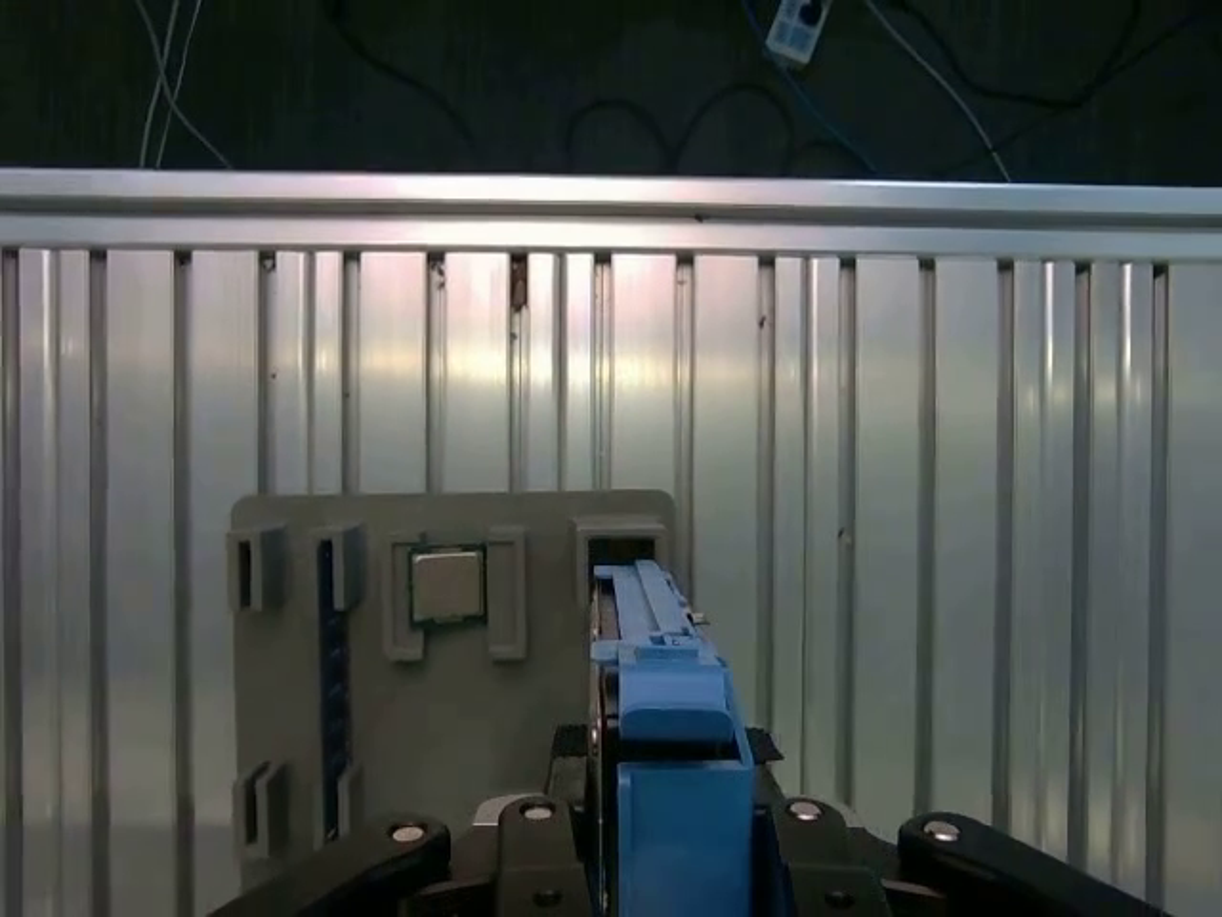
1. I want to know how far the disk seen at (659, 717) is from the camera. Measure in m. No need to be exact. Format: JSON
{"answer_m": 0.12}
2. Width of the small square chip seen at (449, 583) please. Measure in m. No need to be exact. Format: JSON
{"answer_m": 0.03}
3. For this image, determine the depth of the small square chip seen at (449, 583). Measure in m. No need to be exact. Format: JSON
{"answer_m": 0.35}
